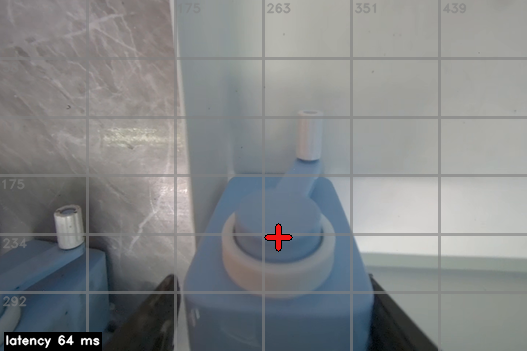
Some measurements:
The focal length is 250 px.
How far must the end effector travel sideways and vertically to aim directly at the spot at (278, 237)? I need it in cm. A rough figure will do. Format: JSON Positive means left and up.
{"left_cm": 0, "up_cm": 4}

